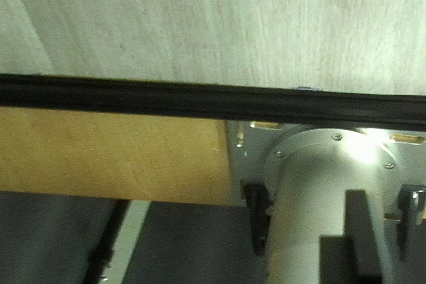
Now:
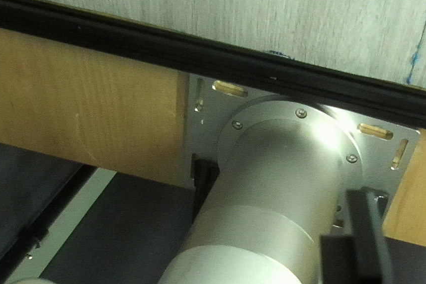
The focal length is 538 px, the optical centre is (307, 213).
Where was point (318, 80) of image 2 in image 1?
[348, 108]
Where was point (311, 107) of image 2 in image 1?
[345, 130]
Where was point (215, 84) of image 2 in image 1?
[252, 123]
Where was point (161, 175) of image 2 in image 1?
[213, 200]
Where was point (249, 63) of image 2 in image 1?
[282, 103]
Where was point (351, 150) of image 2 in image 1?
[387, 158]
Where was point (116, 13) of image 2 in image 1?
[151, 78]
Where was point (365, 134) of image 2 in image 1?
[398, 142]
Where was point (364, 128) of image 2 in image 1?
[396, 136]
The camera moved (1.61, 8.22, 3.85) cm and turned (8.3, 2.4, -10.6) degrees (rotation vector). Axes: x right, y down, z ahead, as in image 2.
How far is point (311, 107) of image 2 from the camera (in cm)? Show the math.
Match in image 1: (345, 130)
Lens distortion: small
Without the rotation = (345, 130) rotated by (-8.3, -2.4, 10.6) degrees = (329, 214)
Parallax in y = 214 - 107 = 107 px
Pixels from centre = 214 - 213 = 1 px
Depth = (focal length * move down - pixels from centre * move ahead) / parallax = (538 * 8.22 - 1 * 3.85) / 107 = (4422.36 - 3.85) / 107 = 4418.51 / 107 = 41.3 cm
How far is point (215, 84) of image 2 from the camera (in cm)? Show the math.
Match in image 1: (252, 123)
Lens distortion: small
Without the rotation = (252, 123) rotated by (-8.3, -2.4, 10.6) degrees = (240, 191)
Parallax in y = 191 - 84 = 107 px
Pixels from centre = 191 - 213 = -22 px
Depth = (focal length * move down - pixels from centre * move ahead) / parallax = (538 * 8.22 - (-22) * 3.85) / 107 = (4422.36 - (-84.7)) / 107 = 4507.06 / 107 = 42.1 cm
